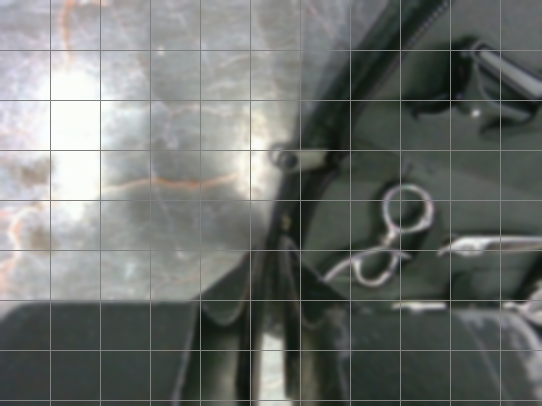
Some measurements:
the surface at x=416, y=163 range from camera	159 mm
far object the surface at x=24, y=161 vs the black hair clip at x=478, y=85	the black hair clip at x=478, y=85
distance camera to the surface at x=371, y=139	147 mm
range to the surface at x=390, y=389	29 mm
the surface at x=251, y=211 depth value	145 mm
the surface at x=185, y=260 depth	142 mm
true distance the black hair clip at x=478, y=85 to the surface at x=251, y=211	109 mm
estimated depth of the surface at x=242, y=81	126 mm
